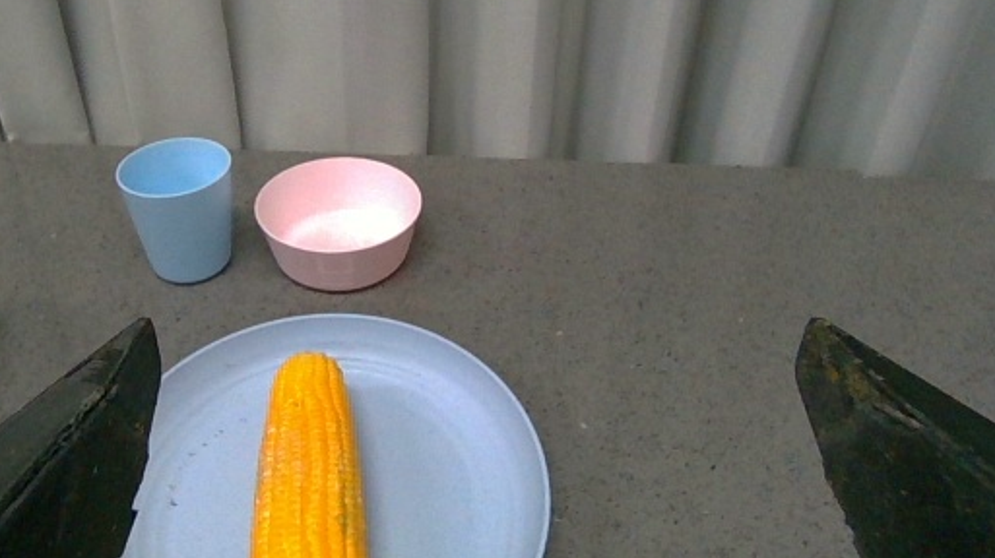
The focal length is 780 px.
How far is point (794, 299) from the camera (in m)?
0.532
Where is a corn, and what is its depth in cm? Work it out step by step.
Position in the image: (309, 531)
Endpoints: (258, 486), (361, 486)
Size in the image = 361 − 258 = 103 px
Real size ≈ 4.7 cm
Depth = focal length × real size ÷ size in the image = 780 × 4.7 ÷ 103 = 35.6 cm
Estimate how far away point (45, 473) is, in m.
0.073
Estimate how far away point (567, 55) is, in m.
0.688
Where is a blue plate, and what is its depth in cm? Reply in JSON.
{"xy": [456, 473], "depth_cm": 40.4}
